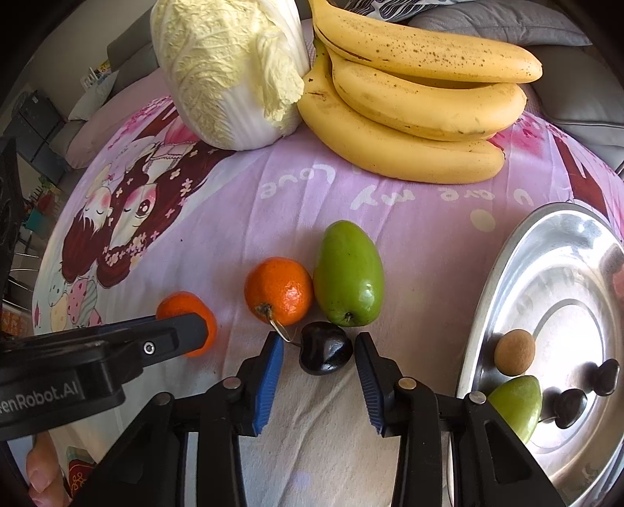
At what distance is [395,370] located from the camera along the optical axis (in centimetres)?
9.0

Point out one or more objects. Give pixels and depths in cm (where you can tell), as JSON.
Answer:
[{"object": "big cabbage", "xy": [226, 66]}, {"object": "green fruit", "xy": [517, 403]}, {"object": "bananas", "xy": [421, 117], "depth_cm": 11.2}, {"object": "dark cherry", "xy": [325, 348], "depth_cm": 11.4}, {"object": "orange", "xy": [278, 291], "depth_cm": 11.4}, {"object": "shiny metal tray", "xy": [507, 250], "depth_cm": 9.4}]

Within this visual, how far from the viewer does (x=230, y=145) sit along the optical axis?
0.570 feet

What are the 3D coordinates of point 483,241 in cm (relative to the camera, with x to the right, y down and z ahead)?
(10.8, -2.2, 12.7)

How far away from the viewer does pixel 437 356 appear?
0.373ft

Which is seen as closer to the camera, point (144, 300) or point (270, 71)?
point (270, 71)

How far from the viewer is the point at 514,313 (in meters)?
0.109

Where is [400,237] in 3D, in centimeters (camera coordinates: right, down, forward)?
(5.2, -2.3, 14.1)

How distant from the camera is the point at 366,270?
0.366ft

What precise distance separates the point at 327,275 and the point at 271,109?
0.099 meters

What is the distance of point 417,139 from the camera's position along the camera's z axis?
5.25 inches

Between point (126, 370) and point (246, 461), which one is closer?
point (126, 370)

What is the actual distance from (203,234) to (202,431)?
0.484 feet

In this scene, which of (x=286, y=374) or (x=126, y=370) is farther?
(x=286, y=374)

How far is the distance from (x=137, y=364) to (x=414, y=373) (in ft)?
0.433

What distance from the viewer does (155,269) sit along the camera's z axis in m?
0.168

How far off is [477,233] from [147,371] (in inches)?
10.09

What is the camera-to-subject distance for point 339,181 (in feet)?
0.528
